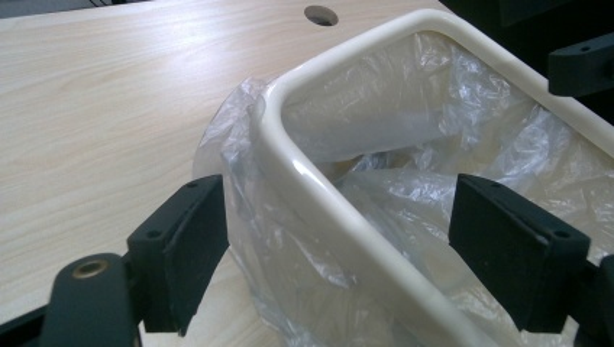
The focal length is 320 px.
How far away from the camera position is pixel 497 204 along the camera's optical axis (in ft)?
0.241

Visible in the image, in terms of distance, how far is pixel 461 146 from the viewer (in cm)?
19.2

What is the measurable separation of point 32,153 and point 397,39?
0.924 ft

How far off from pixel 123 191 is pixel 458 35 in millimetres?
258

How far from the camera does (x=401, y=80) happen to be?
0.185 m

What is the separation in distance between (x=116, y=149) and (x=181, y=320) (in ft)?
0.790

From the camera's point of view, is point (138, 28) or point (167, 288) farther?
point (138, 28)

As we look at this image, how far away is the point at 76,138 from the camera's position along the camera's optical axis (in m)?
0.260

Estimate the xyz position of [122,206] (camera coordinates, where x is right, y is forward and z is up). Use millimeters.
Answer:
(-141, 239, -25)

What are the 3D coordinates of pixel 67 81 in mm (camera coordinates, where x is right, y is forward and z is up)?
(-222, 288, 85)

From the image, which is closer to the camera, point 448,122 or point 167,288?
point 167,288

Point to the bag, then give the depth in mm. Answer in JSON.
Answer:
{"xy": [435, 130], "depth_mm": 198}

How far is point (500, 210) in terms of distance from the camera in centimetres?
7.2

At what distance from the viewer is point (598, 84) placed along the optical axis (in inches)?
5.39

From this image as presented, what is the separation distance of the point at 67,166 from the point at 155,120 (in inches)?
3.07

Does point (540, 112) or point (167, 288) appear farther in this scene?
point (540, 112)

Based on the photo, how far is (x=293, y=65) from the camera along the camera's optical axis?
14.67 inches

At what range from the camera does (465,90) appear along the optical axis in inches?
7.36
